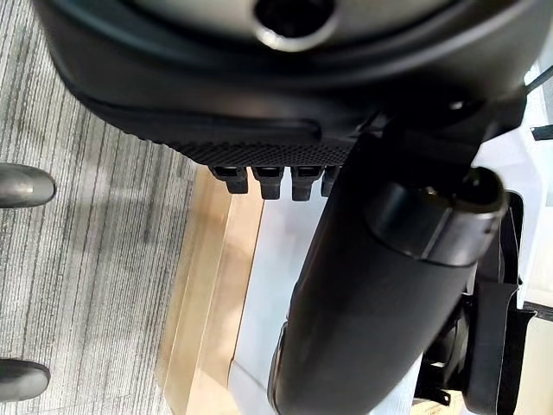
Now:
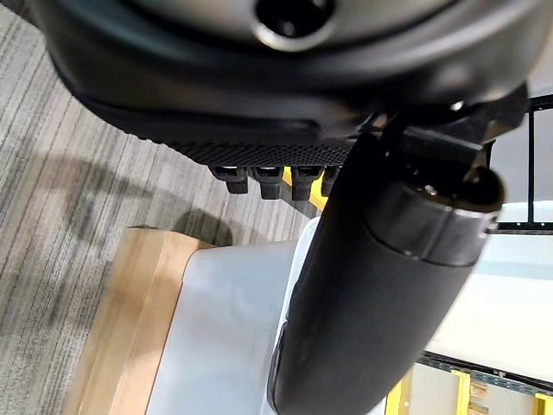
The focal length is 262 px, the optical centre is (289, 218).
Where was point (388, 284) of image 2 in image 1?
on the gripper
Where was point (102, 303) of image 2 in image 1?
[190, 222]
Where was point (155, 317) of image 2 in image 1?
[241, 232]
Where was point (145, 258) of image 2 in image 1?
hidden
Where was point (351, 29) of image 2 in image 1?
on the gripper
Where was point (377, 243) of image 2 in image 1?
on the gripper
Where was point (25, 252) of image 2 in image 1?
[113, 166]
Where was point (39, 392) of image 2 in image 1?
[143, 302]
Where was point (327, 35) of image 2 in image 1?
on the gripper
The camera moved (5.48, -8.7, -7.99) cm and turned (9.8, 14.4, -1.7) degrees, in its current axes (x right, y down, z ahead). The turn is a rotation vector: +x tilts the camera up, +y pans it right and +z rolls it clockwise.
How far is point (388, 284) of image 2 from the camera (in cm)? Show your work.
Same point in image 1: it moves with the camera, so can't triangulate
Depth ≈ 5.9 cm
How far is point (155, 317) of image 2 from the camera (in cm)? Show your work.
Same point in image 1: (241, 232)
Lens distortion: small
Corrected for the turn = (241, 232) rotated by (-9.8, -14.4, 1.7) degrees = (164, 279)
Parallax in y = 279 − 317 = -38 px
Pixels from centre = 279 − 218 = 61 px
Depth = (focal length × move down − pixels from centre × move ahead) / parallax = (262 × (-8.7) − 61 × (-7.99)) / (-38) = (-2279.4 − (-487.39)) / (-38) = -1792.01 / (-38) = 47.2 cm
